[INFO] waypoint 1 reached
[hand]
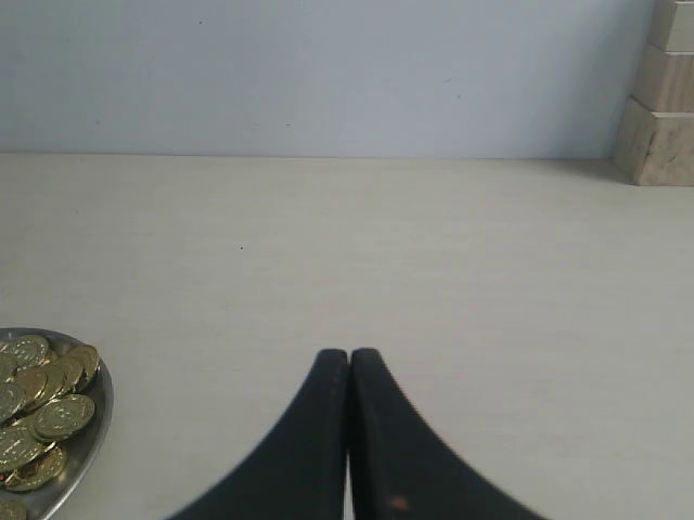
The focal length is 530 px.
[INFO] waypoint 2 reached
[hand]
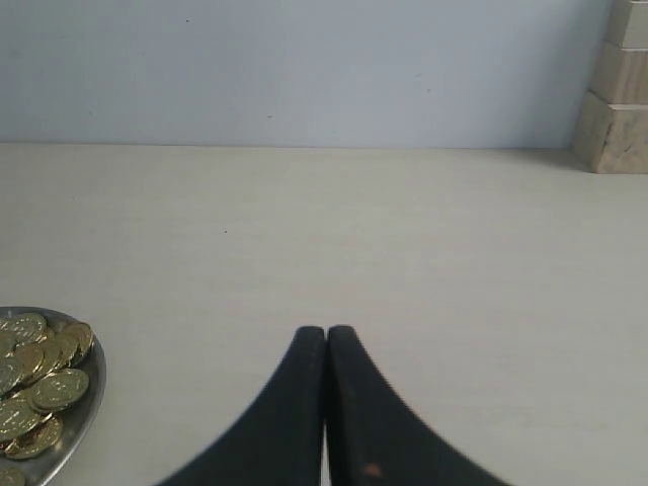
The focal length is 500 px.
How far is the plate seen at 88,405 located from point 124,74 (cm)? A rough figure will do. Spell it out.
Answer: Forty-eight centimetres.
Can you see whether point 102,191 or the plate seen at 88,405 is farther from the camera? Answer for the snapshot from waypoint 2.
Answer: Point 102,191.
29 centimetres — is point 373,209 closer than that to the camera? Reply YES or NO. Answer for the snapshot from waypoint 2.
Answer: NO.
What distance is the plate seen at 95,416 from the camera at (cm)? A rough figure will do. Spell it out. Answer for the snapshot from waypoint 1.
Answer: Thirty-three centimetres.
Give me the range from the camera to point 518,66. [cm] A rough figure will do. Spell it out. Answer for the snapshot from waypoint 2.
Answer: Sixty-two centimetres.
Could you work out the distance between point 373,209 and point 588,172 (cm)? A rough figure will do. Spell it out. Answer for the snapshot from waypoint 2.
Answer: Twenty-eight centimetres.
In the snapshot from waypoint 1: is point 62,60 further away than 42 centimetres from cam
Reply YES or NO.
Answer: YES.
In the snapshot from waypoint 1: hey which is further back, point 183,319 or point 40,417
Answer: Point 183,319.
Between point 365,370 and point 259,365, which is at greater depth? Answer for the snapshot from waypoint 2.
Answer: Point 259,365.
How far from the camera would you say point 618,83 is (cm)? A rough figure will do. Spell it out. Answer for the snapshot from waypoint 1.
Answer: Sixty-two centimetres.
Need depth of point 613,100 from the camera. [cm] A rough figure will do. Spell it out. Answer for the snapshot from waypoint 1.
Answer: Sixty-three centimetres.
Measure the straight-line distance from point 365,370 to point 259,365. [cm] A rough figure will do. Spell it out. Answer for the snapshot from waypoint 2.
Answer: Twenty-eight centimetres.
